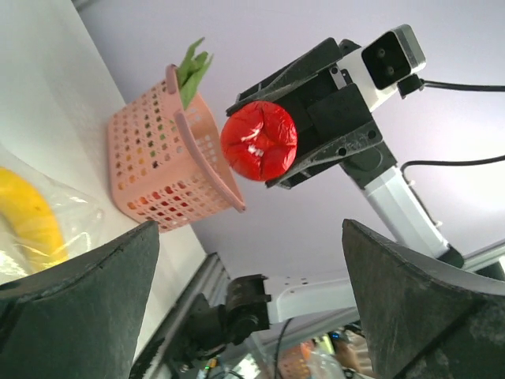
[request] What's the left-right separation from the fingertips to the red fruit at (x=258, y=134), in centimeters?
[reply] right by 0.5
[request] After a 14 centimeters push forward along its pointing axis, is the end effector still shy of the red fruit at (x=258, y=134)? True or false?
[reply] false
